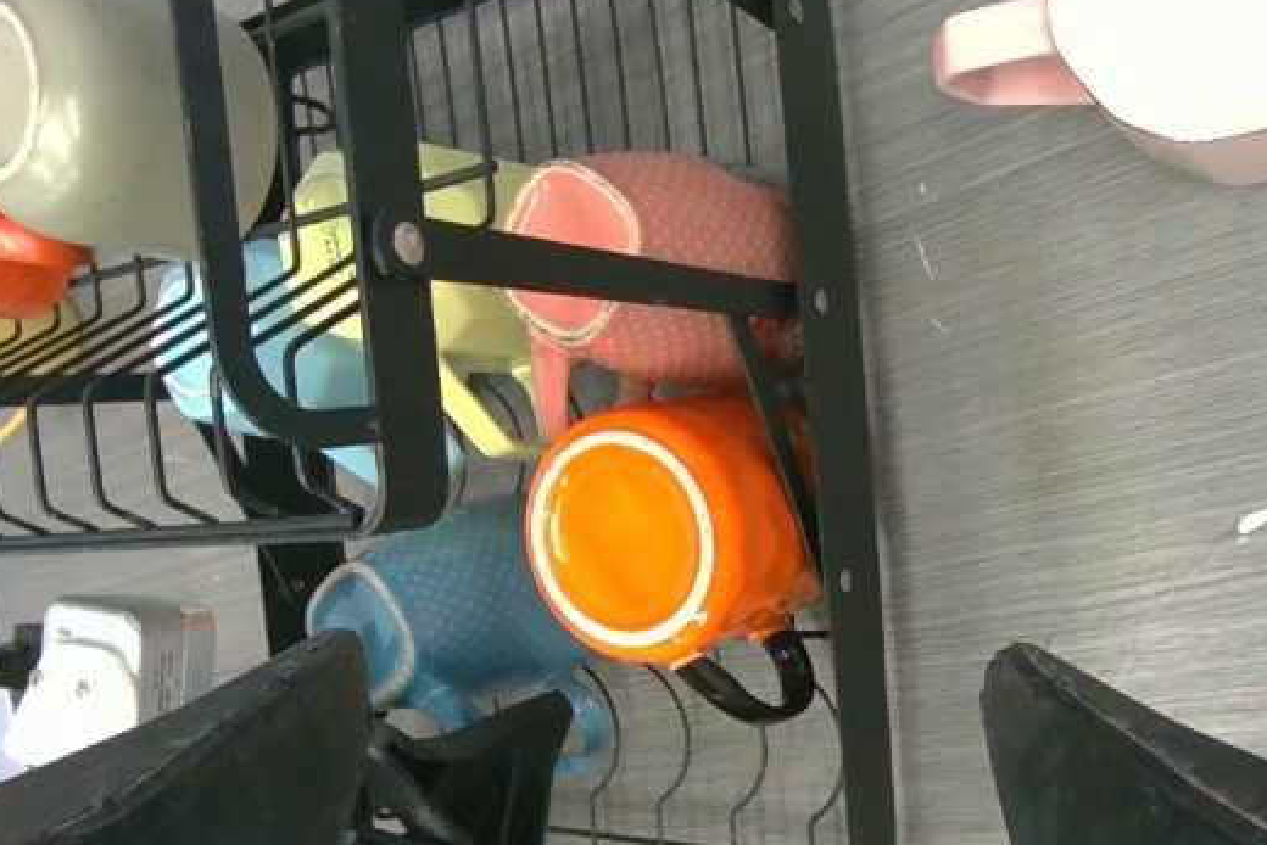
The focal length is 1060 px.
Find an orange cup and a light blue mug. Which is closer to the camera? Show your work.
Orange cup: pixel (666, 549), depth ≈ 33.0 cm
Light blue mug: pixel (437, 600), depth ≈ 36.4 cm
Depths: 33.0 < 36.4
Closer: orange cup
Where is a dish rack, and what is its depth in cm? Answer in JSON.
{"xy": [515, 45], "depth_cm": 46.3}
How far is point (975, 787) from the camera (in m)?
0.404
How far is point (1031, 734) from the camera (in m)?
0.128
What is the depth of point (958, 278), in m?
0.383
